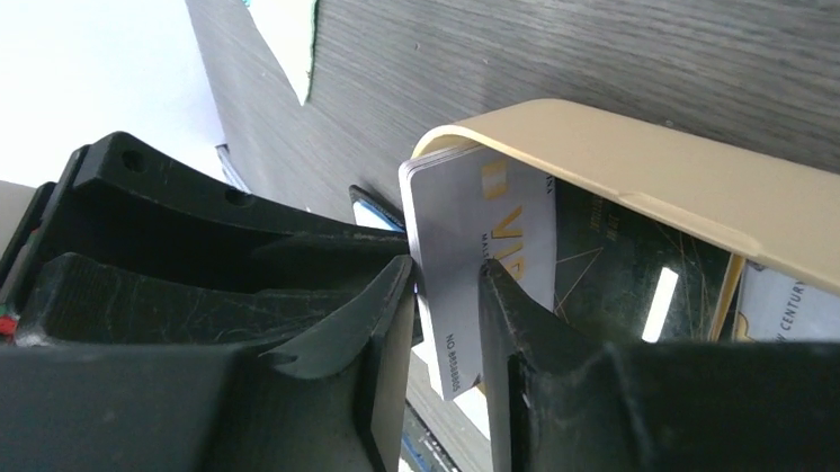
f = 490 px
(1) how much do we shift the wrist sideways to center the fingers on the beige tray near (833, 229)
Answer in a sentence.
Solution: The lateral offset of the beige tray near (833, 229) from the gripper fingertips is 6.4 cm to the right.
(2) What's the distance from my viewpoint to the beige tray near (833, 229)? Answer in a sentence.
Solution: In this image, the depth of the beige tray near (833, 229) is roughly 7.7 cm.
